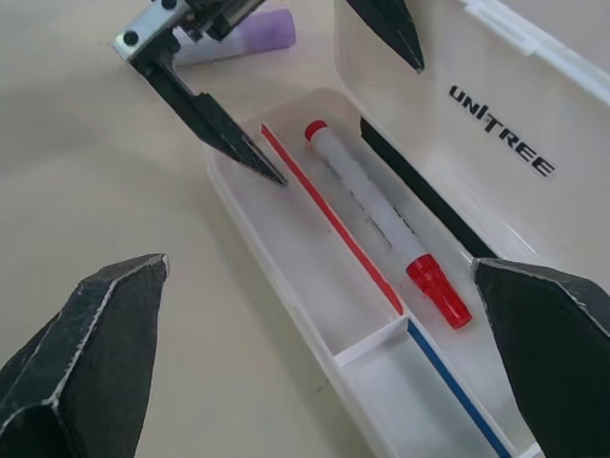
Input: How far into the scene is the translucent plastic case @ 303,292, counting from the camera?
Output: 21.6 centimeters
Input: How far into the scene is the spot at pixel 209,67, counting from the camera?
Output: 30.4 centimeters
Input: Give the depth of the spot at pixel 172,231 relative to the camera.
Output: 23.6 centimeters
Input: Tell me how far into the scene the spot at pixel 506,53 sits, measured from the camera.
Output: 16.3 centimeters
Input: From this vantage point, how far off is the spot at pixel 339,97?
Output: 28.4 centimeters
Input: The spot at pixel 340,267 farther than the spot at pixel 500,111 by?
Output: 4.2 centimeters
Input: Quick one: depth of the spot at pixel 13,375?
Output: 5.9 centimeters
